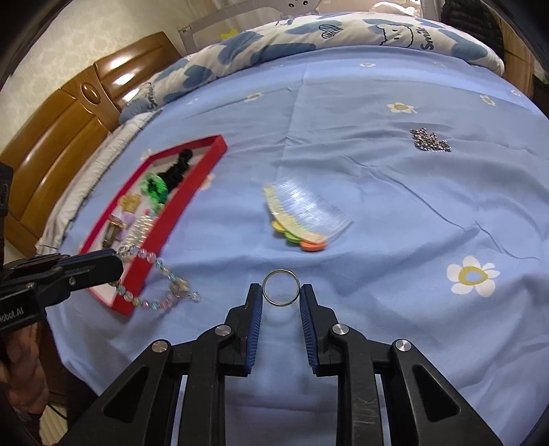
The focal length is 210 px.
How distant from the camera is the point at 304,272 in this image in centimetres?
15.4

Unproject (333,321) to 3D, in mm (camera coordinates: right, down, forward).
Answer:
(25, 39, 88)

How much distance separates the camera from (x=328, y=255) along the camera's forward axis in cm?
15.4

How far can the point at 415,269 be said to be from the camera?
12.8 cm

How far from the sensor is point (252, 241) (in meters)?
0.190

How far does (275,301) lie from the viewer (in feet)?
0.488

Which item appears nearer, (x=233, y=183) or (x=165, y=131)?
(x=233, y=183)

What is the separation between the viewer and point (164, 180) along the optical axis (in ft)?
0.936

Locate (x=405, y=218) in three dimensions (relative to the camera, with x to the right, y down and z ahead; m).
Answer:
(0.106, -0.014, 0.155)

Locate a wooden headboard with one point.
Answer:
[69, 113]

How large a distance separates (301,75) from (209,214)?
47.6 centimetres

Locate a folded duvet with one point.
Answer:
(343, 30)

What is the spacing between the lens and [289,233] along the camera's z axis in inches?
6.83

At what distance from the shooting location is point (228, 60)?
2.130ft

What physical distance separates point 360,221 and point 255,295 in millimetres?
110

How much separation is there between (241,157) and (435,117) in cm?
31.5

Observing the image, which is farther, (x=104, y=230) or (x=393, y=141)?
(x=104, y=230)

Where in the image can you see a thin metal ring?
(280,288)

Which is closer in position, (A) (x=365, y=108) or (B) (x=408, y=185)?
(B) (x=408, y=185)

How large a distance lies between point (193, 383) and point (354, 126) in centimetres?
31.5
